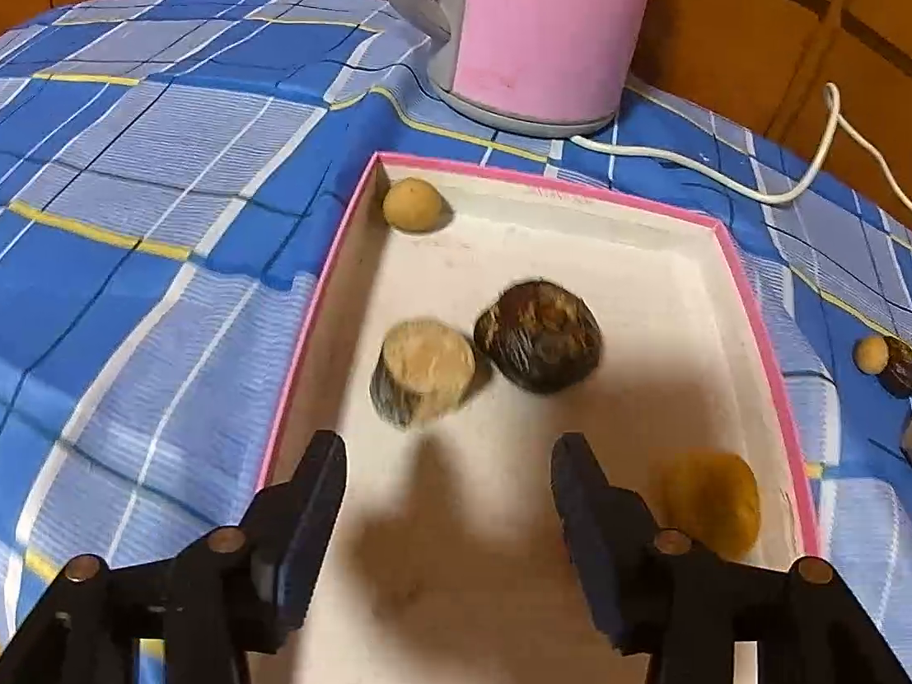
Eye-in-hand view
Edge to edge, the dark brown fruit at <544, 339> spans 4.5 cm.
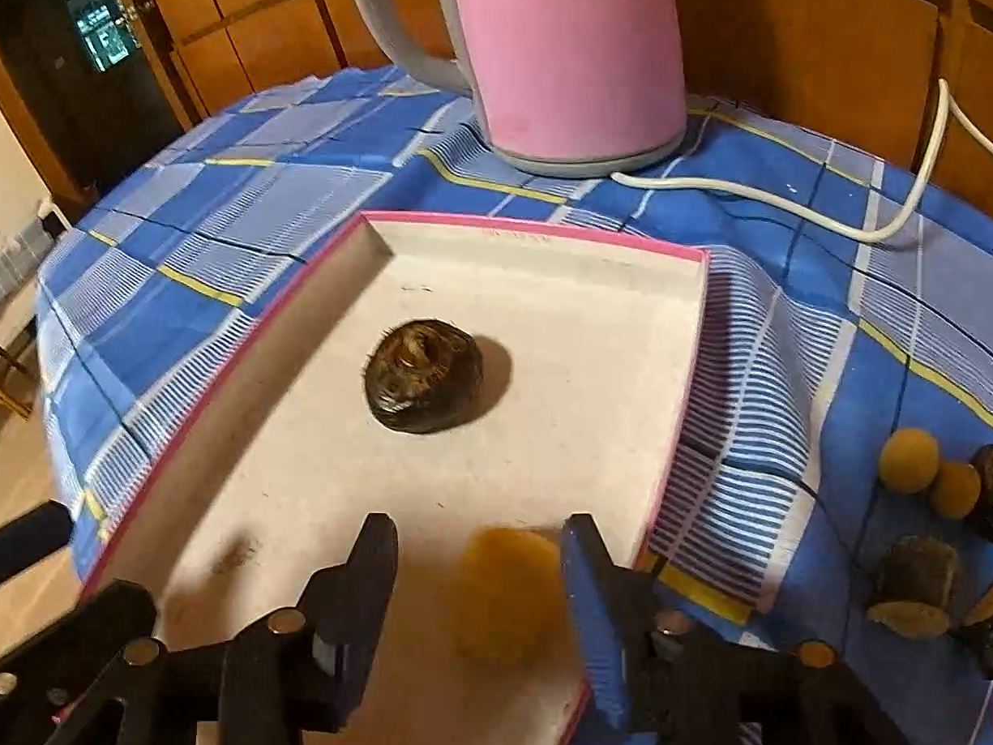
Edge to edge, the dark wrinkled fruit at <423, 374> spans 4.7 cm.
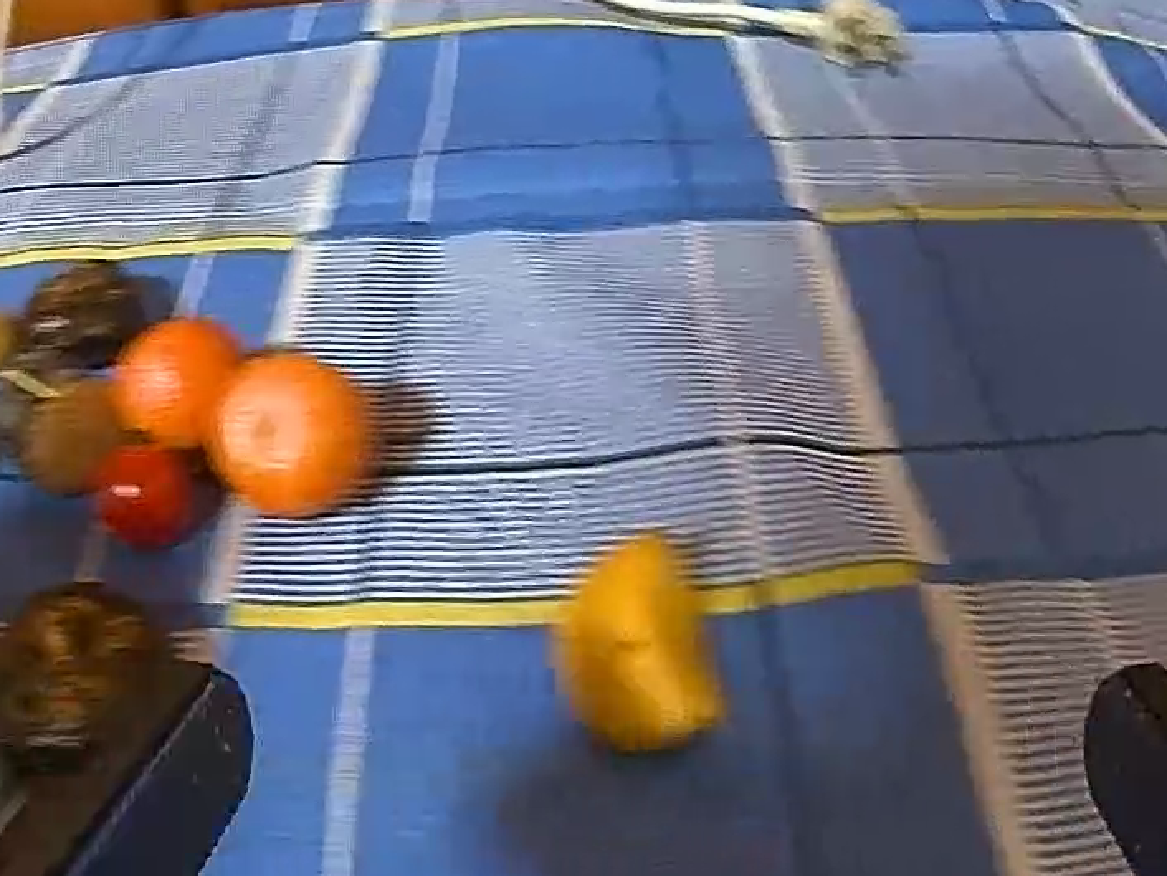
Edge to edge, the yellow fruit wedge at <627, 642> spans 3.2 cm.
